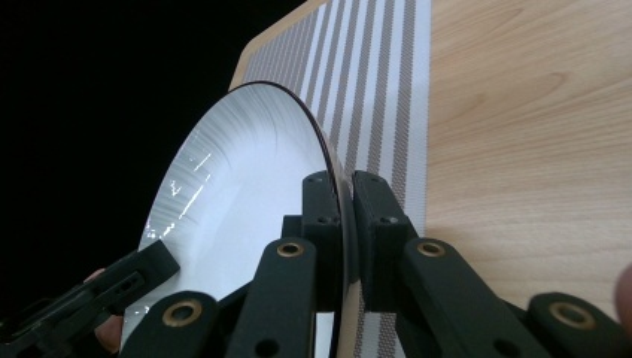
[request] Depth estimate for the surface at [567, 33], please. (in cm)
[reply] 19
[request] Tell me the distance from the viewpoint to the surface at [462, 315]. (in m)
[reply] 0.05
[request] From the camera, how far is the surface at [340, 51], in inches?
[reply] 13
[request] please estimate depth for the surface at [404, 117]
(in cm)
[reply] 24
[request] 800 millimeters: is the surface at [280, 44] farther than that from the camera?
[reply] No.
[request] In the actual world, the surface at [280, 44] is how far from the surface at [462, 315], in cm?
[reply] 45
